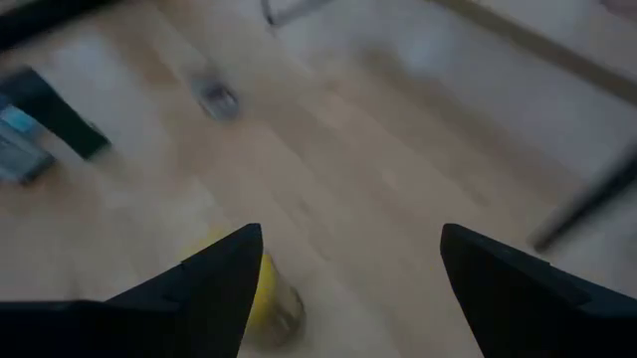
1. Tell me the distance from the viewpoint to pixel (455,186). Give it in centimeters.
That's 28.2cm.
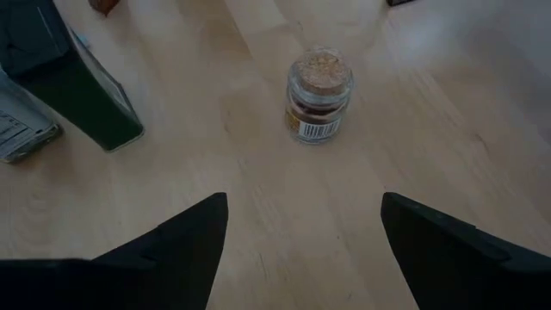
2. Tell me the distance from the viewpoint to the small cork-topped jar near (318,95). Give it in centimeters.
That's 15.8cm.
